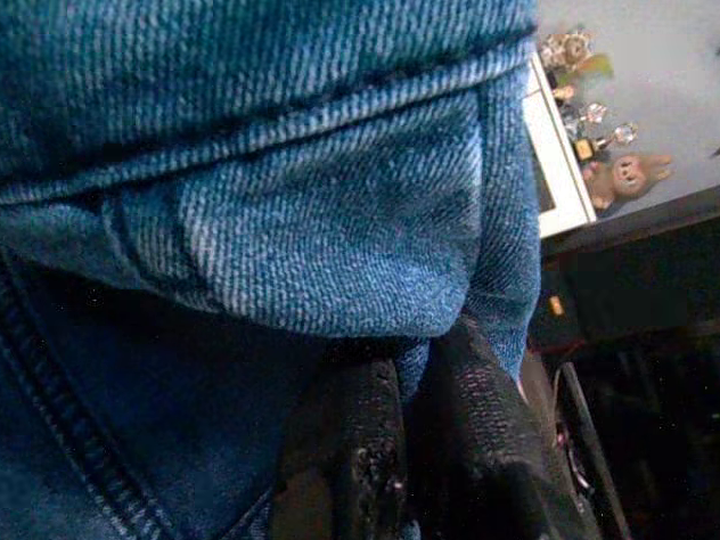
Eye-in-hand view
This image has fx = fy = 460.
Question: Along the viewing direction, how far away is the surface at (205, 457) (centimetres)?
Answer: The camera sees the surface at (205, 457) at a depth of 10.1 cm.

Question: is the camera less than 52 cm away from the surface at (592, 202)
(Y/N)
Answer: N

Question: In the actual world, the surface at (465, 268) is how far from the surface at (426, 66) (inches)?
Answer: The direct distance between the surface at (465, 268) and the surface at (426, 66) works out to 1.2 in.

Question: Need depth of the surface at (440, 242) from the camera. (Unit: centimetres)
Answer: The surface at (440, 242) has a depth from the camera of 6.7 cm.

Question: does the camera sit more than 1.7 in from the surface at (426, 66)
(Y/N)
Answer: Y

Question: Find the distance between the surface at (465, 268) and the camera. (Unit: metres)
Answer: The distance between the lens and the surface at (465, 268) is 0.073 m.

